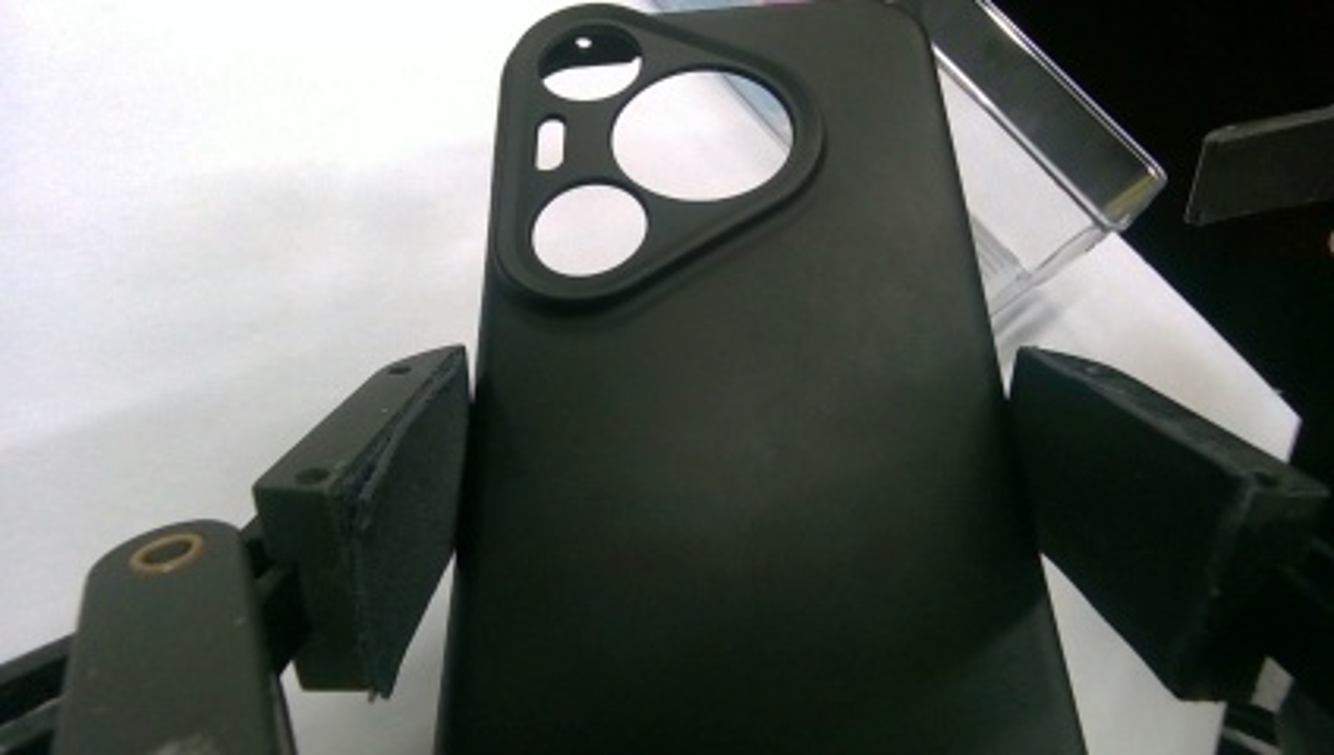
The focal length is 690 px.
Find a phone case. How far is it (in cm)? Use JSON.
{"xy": [747, 577], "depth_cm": 8.3}
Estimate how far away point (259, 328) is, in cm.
16.3
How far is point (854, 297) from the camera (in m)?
0.095
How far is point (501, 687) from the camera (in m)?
0.080
